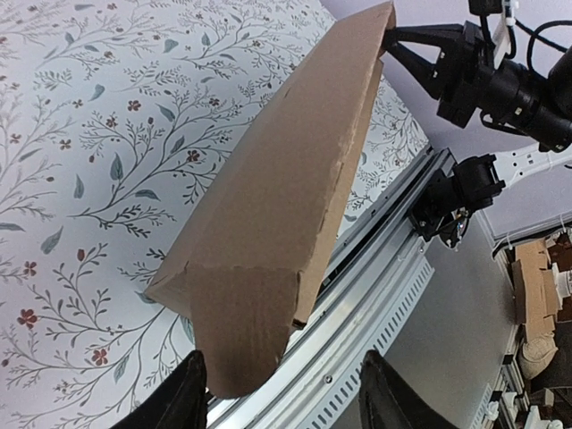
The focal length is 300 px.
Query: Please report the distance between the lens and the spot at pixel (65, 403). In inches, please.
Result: 7.3in
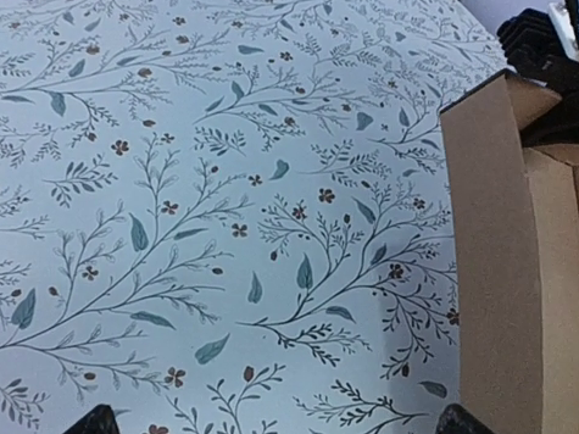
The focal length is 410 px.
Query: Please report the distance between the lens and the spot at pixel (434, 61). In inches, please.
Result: 22.6in
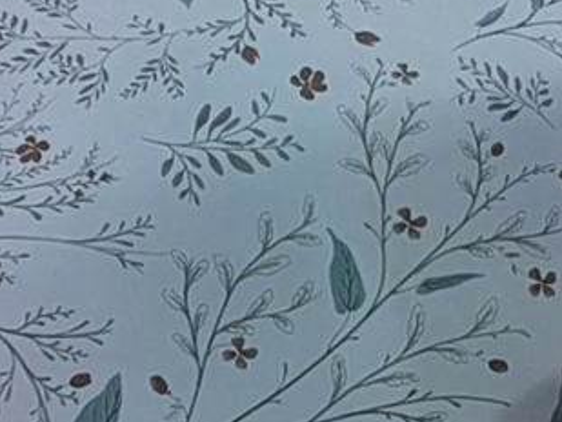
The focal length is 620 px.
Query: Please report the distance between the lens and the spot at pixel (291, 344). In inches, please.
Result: 9.1in
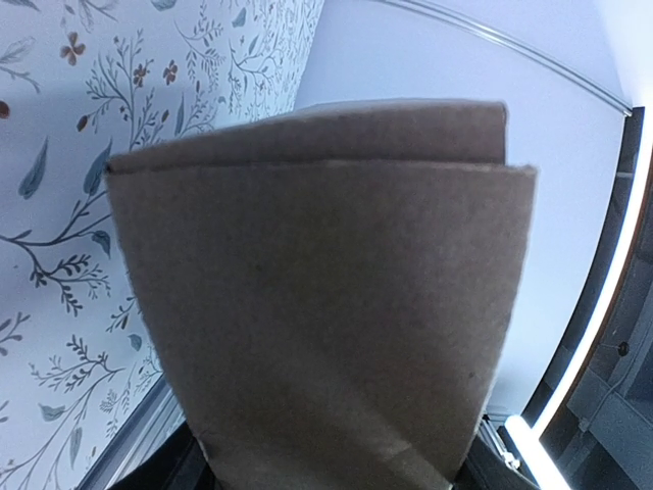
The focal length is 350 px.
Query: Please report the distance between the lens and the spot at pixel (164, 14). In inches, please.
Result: 6.2in
